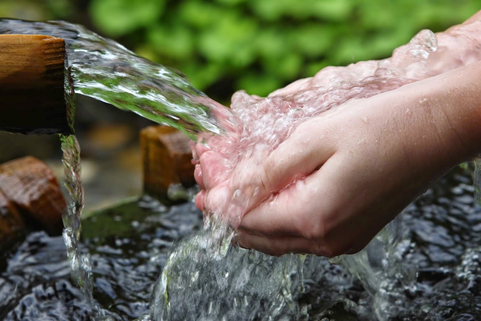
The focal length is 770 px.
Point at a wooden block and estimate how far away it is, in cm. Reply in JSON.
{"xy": [165, 159], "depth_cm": 79.9}
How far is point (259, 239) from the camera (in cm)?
55.9
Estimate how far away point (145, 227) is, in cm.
76.1
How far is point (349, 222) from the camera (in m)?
0.527
